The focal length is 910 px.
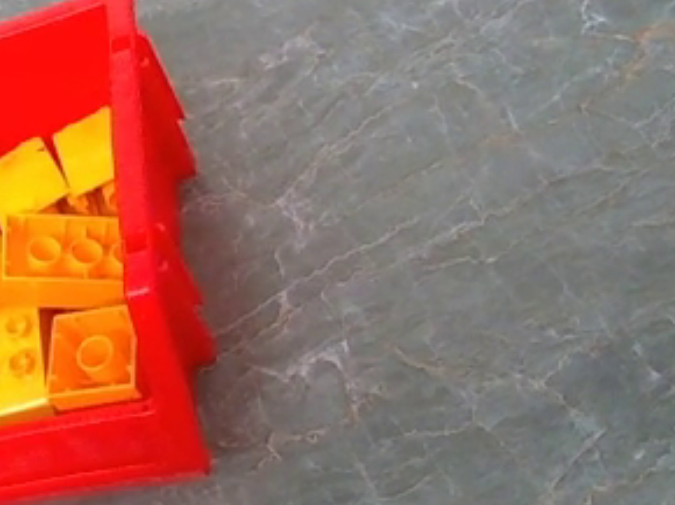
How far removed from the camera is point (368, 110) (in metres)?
0.389

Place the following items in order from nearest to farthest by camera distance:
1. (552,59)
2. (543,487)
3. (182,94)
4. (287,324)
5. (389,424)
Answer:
(543,487)
(389,424)
(287,324)
(552,59)
(182,94)

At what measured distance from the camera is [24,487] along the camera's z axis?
0.940 ft

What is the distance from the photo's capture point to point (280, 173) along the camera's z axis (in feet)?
1.248

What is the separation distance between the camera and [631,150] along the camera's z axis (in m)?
0.356

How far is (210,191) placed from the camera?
1.254 ft

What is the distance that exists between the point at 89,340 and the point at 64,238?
0.061 m

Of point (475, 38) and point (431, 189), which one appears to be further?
point (475, 38)

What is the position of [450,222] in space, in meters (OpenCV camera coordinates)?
(0.041, -0.011, 0.352)

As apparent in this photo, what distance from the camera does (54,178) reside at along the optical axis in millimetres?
356

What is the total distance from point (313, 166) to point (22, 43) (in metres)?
0.125

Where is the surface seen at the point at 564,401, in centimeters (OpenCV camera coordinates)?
(7.2, 4.9, 30.7)

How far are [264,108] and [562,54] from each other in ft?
0.398

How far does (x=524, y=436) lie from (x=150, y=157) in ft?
0.509

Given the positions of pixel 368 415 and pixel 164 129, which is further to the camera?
pixel 164 129

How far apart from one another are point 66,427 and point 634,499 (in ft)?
0.578

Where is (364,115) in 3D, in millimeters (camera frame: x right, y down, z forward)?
(10, -56, 389)

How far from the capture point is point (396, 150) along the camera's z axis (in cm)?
37.6

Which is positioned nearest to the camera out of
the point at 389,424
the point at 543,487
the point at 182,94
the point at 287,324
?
the point at 543,487

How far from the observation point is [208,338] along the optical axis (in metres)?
0.328

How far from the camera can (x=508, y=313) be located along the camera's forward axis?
0.328 meters

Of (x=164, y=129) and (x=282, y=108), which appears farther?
(x=282, y=108)

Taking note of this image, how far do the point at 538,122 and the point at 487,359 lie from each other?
102 mm
